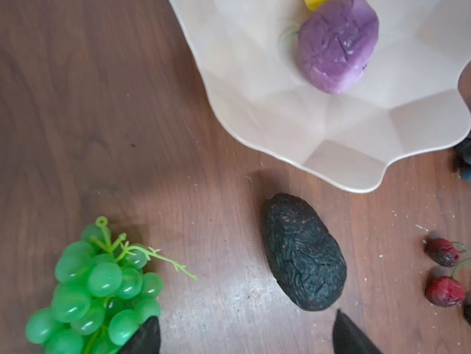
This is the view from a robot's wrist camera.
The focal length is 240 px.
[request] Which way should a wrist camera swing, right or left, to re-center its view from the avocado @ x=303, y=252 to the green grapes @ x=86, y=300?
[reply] left
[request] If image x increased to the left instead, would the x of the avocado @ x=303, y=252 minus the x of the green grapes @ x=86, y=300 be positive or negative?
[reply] negative
